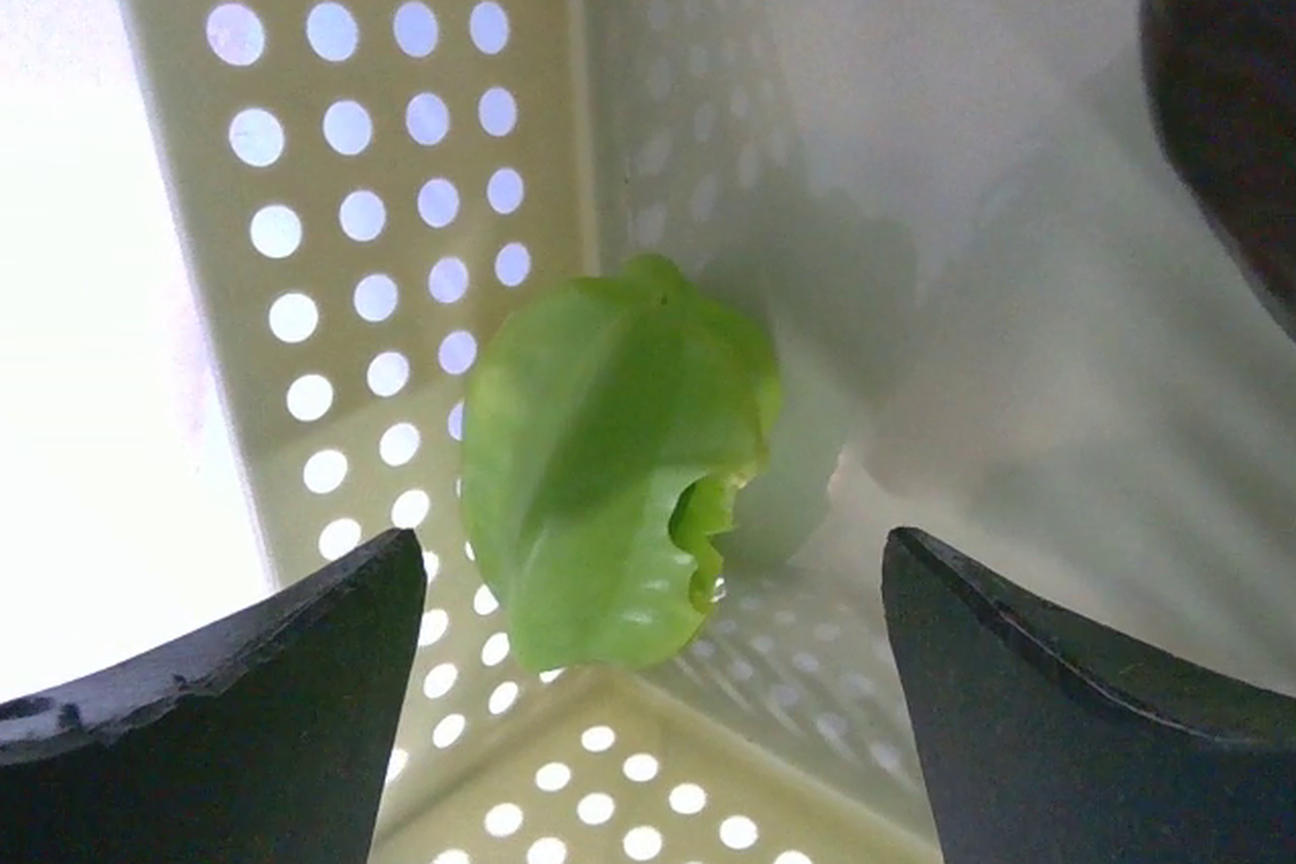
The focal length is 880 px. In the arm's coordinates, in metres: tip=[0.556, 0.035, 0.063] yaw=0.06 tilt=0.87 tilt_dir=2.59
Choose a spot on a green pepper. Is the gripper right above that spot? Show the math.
Green pepper: at (611, 485)
Where the gripper would land: (665, 541)
Gap right in the image ≈ -0.007 m
Gap up in the image ≈ 0.010 m
Image right, in the arm's axes = (cos(yaw), sin(yaw)) = (cos(0.06), sin(0.06)) = (0.998, 0.060)
Image up, in the arm's axes = (-sin(yaw), cos(yaw)) = (-0.060, 0.998)
Move = gap right * image right + gap up * image up = -0.007 * (0.998, 0.060) + 0.010 * (-0.060, 0.998) = (-0.008, 0.010) m
New position = tip + move = (0.556, 0.035) + (-0.008, 0.010) = (0.548, 0.045) m
Length of the move = sqrt((-0.008)^2 + 0.010^2) = 0.013 m
Lined up (within 0.02 m)? 0.013 < 0.02, so yes
